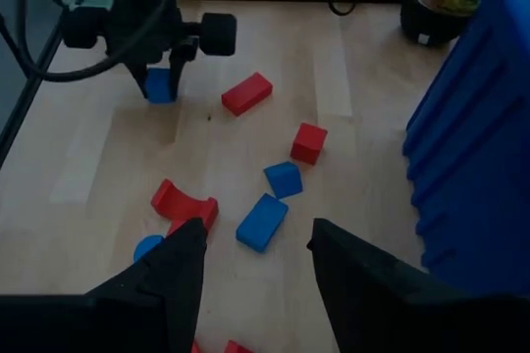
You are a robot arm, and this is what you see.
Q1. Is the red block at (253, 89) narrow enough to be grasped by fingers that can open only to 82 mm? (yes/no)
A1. yes

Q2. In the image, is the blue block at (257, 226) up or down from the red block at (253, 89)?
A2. down

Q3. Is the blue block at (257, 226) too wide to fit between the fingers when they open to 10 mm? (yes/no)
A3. yes

